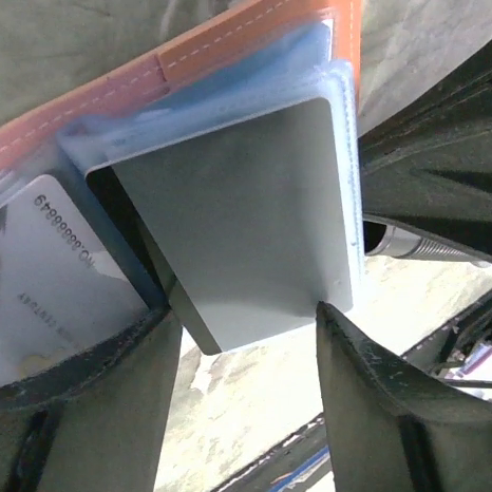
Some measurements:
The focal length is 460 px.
Operator: Which way should the camera pan to push the pale printed credit card near (21, 296) further from the centre of the view, right or left?
Robot: right
Operator: A gripper sweeps horizontally across the image from the right edge to the left edge. Which does it pass first, the pale printed credit card near (21, 296) or the grey credit card near (233, 192)?
Robot: the grey credit card
